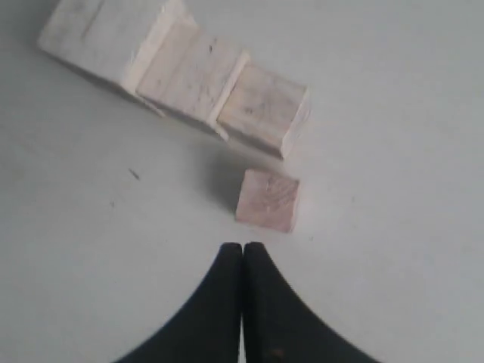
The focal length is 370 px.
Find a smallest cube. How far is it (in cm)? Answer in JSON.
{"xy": [268, 200], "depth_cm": 25.0}
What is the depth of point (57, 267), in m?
0.323
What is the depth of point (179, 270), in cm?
30.1
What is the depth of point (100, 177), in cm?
32.9
